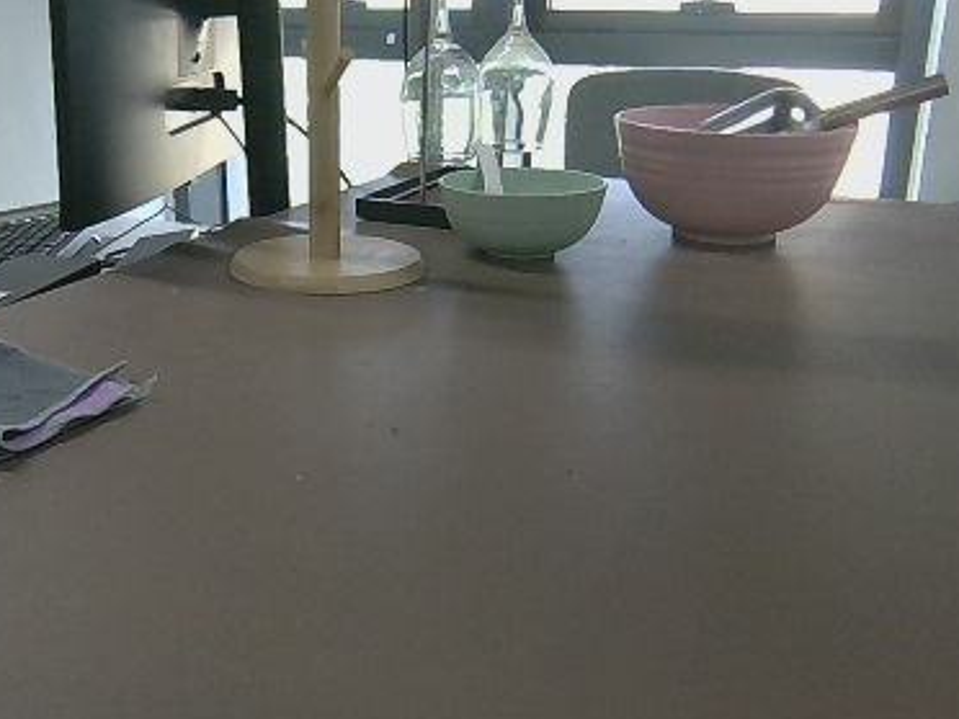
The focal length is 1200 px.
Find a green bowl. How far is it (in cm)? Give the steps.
Position in the image: (540, 215)
Edges: (447, 213), (599, 213)
Size in the image = 599 - 447 = 152 px
Physical size ≈ 11.8 cm
Distance = focal length * physical size / size in the image = 1200 * 11.8 / 152 = 93.2 cm
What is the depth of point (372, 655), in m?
0.411
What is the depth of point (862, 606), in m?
0.438
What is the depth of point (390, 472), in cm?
55.9
